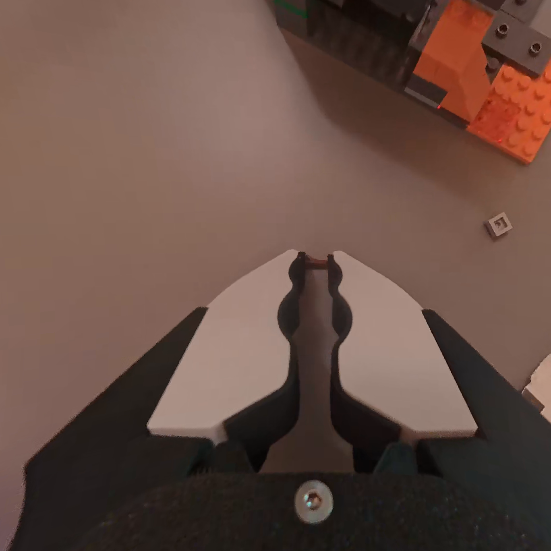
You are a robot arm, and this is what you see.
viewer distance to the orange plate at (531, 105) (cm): 12.7
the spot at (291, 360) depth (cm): 7.8
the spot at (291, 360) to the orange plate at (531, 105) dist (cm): 15.1
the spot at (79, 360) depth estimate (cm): 16.0
